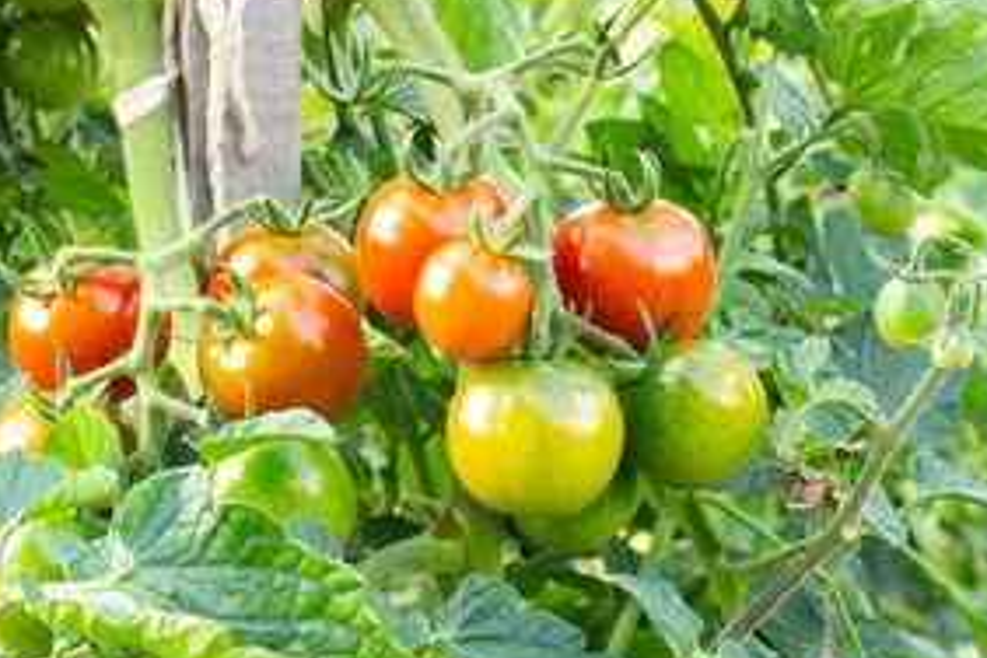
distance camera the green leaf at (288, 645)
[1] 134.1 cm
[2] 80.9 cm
2

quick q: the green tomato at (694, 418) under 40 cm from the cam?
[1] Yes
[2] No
2

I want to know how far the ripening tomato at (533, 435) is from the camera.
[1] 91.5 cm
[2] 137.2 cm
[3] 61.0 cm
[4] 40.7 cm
1

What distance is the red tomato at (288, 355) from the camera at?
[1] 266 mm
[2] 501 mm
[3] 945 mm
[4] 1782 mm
3

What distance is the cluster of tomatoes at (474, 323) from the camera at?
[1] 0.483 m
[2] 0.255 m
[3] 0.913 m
3

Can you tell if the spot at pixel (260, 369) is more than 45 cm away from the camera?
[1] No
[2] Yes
2

